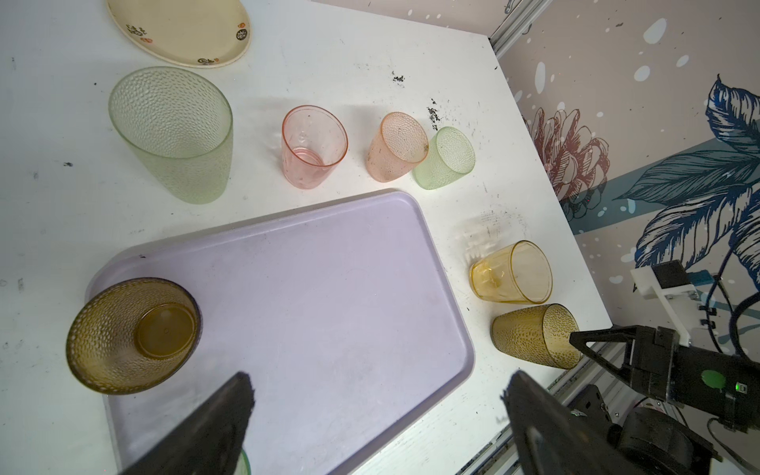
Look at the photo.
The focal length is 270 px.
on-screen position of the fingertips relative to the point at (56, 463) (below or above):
above
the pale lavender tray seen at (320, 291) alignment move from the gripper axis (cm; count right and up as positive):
-7.0, -12.1
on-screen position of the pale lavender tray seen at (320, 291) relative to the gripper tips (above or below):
above
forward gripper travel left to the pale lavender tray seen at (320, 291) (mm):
200
